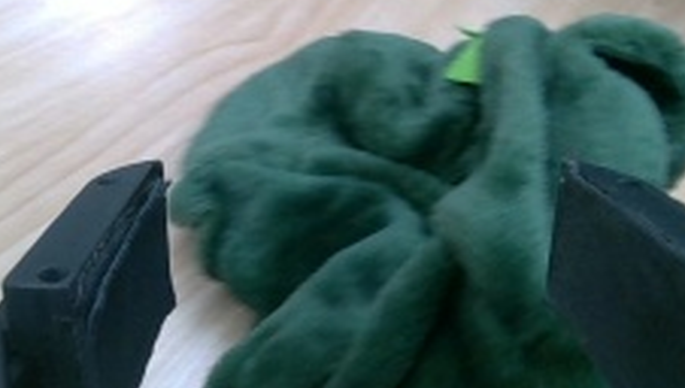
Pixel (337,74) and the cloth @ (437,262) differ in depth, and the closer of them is the cloth @ (437,262).
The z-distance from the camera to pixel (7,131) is 9.1 in.
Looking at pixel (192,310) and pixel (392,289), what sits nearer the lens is pixel (392,289).
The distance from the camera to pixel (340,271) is 6.7 in.
